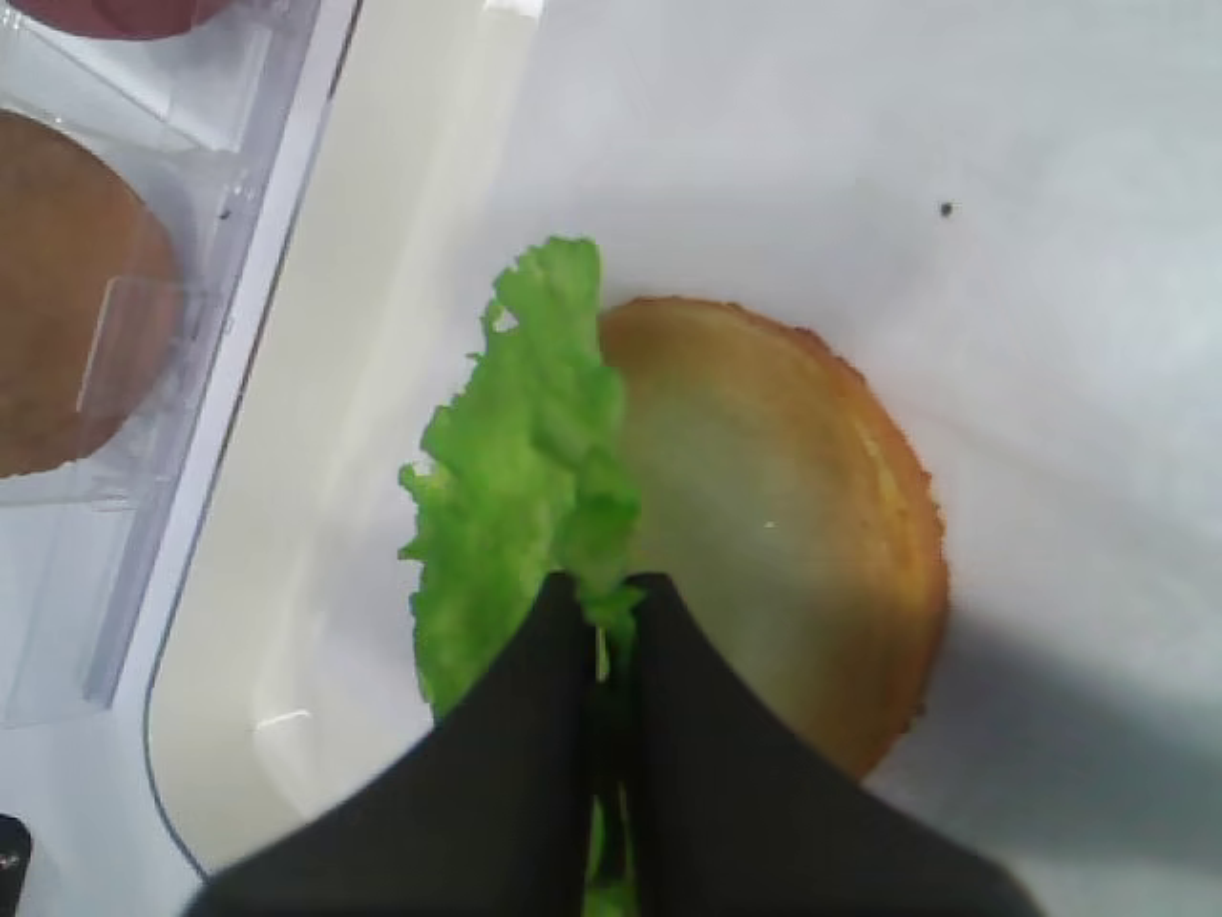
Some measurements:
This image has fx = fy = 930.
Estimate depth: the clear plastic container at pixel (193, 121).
about 27.2 cm
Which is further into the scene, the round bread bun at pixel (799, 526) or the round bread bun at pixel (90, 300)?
the round bread bun at pixel (90, 300)
